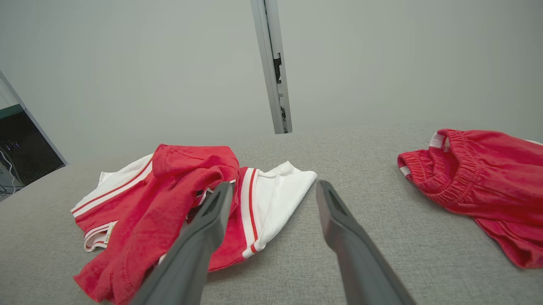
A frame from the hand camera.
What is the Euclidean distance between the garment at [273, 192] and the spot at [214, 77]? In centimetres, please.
Approx. 56.0 centimeters

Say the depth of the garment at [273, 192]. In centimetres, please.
Approx. 25.0 centimeters

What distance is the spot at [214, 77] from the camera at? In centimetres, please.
Approx. 66.9 centimeters

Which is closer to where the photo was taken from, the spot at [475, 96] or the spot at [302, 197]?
The spot at [302, 197]

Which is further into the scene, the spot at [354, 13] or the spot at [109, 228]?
The spot at [354, 13]

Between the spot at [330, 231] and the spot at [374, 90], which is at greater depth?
The spot at [374, 90]

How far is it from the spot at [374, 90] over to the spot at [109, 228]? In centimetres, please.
Approx. 73.3 centimeters

